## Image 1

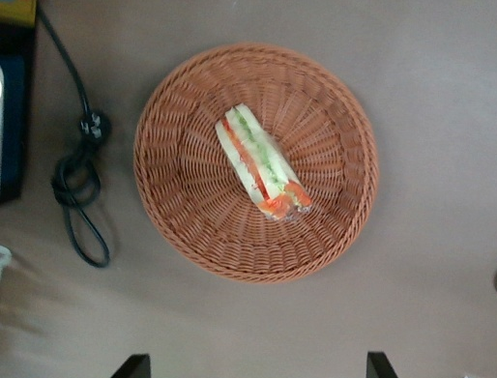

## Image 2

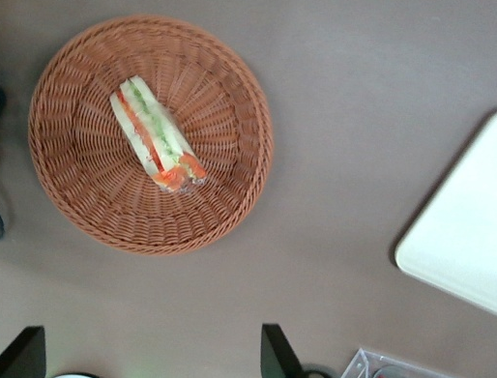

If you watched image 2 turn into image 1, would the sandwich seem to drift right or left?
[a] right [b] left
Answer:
[a]
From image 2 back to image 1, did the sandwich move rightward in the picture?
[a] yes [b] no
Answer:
[a]
